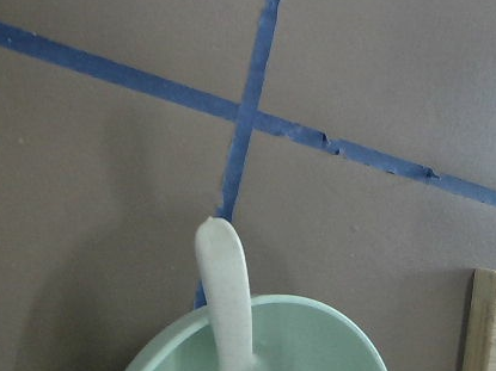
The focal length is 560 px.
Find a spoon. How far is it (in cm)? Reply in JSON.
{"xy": [220, 259], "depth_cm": 22.8}
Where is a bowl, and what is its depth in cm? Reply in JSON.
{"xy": [311, 351], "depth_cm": 25.3}
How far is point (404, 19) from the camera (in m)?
0.339
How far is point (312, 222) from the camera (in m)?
0.299
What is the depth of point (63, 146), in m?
0.241
